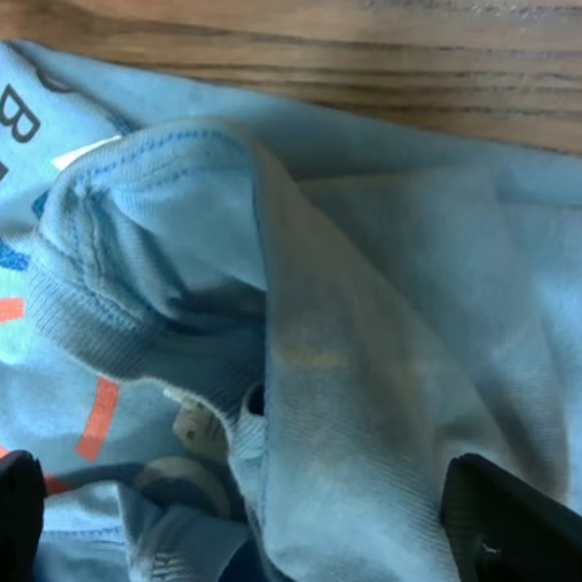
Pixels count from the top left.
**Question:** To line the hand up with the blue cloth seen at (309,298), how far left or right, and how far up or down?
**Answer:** right by 0.5 inches, up by 1.2 inches

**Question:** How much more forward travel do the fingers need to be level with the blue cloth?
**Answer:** about 0.4 inches

